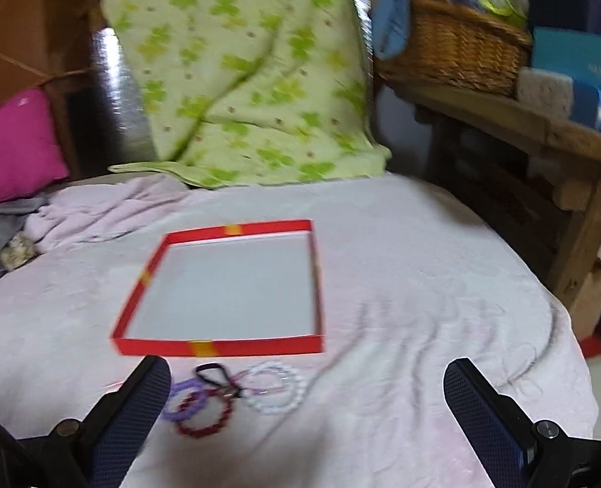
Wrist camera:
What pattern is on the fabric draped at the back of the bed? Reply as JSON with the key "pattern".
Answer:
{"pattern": "leaves or flowers"}
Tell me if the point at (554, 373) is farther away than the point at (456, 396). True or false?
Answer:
True
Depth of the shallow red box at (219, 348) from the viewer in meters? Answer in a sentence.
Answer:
In camera coordinates, the shallow red box at (219, 348) has a depth of 0.350 meters.
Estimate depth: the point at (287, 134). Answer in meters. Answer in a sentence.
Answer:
In this image, the depth of the point at (287, 134) is roughly 0.952 meters.
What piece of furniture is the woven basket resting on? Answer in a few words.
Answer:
A wooden table or bench
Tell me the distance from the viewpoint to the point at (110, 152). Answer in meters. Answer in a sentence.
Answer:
The photo places the point at (110, 152) at a depth of 1.110 meters.
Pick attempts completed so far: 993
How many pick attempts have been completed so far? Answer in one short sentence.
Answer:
So far, 993 pick attempts have been completed.
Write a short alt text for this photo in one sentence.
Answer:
An open, shallow box with a red rim lies on a pale sheet beside a few bracelets, with gripper fingers in the foreground.
